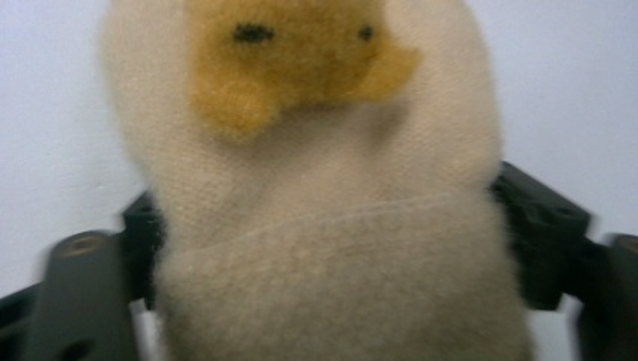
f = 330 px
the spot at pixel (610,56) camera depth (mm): 126
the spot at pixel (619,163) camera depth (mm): 115
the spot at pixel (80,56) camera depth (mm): 119
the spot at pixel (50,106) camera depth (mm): 114
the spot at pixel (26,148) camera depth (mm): 110
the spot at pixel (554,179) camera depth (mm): 113
